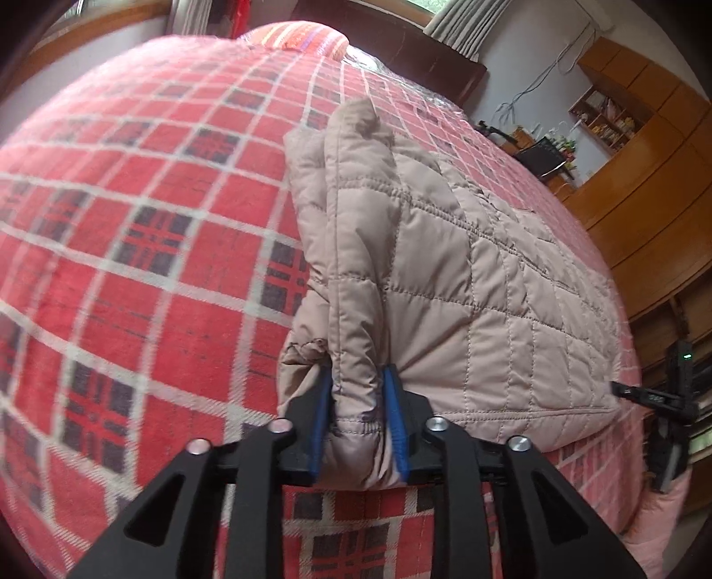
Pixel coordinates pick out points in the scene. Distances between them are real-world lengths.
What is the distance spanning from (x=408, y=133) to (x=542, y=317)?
0.289 m

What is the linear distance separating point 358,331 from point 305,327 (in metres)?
0.025

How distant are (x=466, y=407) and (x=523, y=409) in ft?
0.149

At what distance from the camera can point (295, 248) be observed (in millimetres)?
158

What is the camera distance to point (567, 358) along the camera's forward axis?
15.7 cm

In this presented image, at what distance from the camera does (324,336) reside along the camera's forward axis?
10.9cm

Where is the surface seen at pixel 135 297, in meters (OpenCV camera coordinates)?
(-0.111, -0.003, 0.103)

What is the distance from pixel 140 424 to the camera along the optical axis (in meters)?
0.081

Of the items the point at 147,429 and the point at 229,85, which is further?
the point at 229,85

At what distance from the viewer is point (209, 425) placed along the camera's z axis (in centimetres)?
9.6

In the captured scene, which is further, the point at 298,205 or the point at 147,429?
the point at 298,205

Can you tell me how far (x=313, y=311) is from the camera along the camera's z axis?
116 millimetres

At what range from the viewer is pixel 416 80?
1.789 meters

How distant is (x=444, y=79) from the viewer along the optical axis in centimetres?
173.5

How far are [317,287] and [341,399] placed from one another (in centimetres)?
5.1

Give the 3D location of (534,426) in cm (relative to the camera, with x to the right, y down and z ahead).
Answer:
(11.1, 7.8, 13.1)
